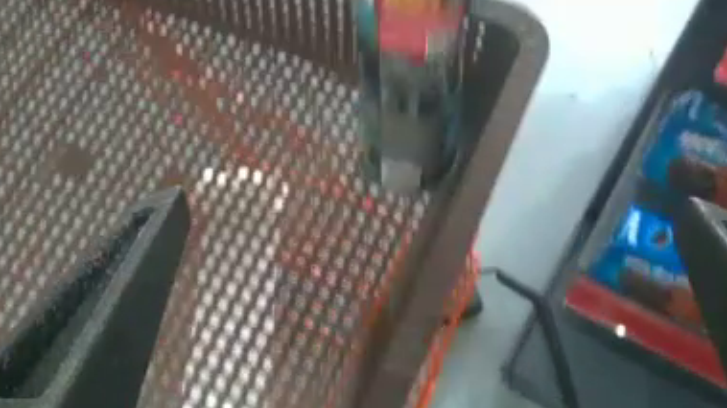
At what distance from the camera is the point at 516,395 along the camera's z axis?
976 millimetres

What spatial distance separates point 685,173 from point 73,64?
562 mm

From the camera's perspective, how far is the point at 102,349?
89 mm

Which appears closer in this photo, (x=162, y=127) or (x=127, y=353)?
(x=127, y=353)

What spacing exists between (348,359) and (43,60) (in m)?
0.315

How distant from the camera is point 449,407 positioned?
0.986m

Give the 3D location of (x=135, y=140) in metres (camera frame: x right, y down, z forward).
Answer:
(-0.157, -0.043, 0.446)

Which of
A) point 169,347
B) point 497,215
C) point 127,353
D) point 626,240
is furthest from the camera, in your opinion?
point 497,215

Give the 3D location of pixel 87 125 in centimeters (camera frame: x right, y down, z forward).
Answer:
(-19.2, -5.4, 45.3)

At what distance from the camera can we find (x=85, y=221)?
16.65 inches

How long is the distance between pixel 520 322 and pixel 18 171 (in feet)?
2.608

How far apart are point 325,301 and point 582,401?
0.658 metres

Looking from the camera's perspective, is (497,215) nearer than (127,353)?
No

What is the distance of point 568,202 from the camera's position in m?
1.166

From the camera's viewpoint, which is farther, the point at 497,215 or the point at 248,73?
the point at 497,215

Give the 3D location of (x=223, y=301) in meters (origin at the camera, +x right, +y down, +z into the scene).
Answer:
(-0.086, 0.060, 0.388)

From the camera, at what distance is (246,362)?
1.208 ft

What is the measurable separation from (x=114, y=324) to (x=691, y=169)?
657mm

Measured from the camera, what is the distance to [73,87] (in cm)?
46.5

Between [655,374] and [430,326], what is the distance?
0.746 meters

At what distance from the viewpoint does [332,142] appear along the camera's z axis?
1.426ft

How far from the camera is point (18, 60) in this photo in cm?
47.4

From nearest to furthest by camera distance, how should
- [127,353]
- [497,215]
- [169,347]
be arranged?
[127,353], [169,347], [497,215]
